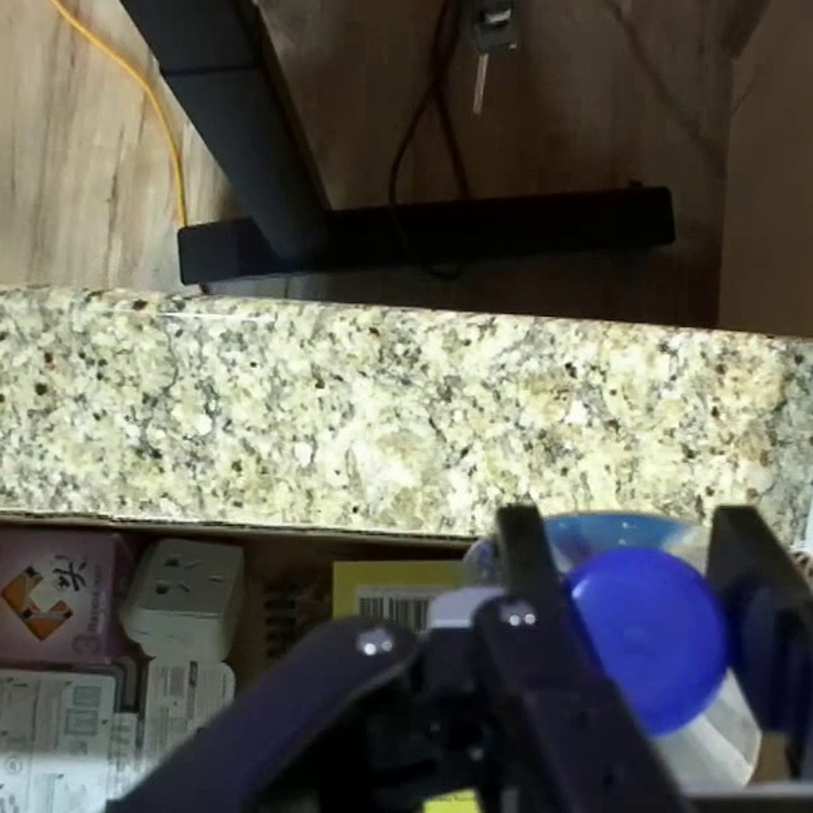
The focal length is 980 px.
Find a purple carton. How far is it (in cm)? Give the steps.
Pixel: (55, 574)
Edge pixels: (51, 663), (59, 530)
Apparent size = √((59 - 51)² + (663 - 530)²) = 133 px
Real size ≈ 6.2 cm
Distance from the camera = focal length × real size / apparent size = 980 × 6.2 / 133 = 45.7 cm
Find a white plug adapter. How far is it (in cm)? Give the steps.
Pixel: (187, 581)
Edge pixels: (174, 658), (187, 541)
Apparent size = √((187 - 174)² + (658 - 541)²) = 118 px
Real size ≈ 5.8 cm
Distance from the camera = focal length × real size / apparent size = 980 × 5.8 / 118 = 48.2 cm
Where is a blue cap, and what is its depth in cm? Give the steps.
Pixel: (645, 601)
Edge pixels: (606, 551), (706, 706)
Apparent size = √((706 - 606)² + (706 - 551)²) = 184 px
Real size ≈ 3.0 cm
Distance from the camera = focal length × real size / apparent size = 980 × 3.0 / 184 = 16.0 cm
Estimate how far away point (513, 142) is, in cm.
139.8
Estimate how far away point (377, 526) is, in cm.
52.2
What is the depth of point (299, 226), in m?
1.129
